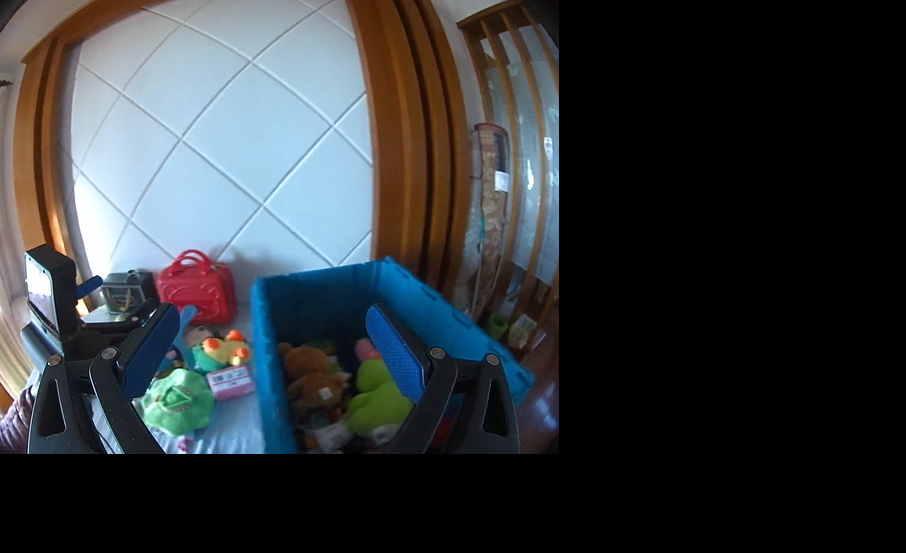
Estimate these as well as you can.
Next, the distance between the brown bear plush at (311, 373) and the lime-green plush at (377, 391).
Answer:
About 155 mm apart.
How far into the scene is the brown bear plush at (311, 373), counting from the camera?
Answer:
Roughly 415 mm.
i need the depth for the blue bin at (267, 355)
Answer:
316 mm.
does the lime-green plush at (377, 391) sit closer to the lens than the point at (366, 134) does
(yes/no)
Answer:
Yes
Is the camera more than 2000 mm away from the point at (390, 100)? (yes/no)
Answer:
No
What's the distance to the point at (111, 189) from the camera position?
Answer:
818 mm, roughly.
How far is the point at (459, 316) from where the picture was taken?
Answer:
The depth is 326 mm.
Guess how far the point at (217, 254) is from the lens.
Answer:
Estimated at 927 mm.
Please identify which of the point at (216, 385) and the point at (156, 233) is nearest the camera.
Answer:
The point at (216, 385) is closer to the camera.
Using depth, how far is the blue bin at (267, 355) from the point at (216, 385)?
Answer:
Around 323 mm, point to point.
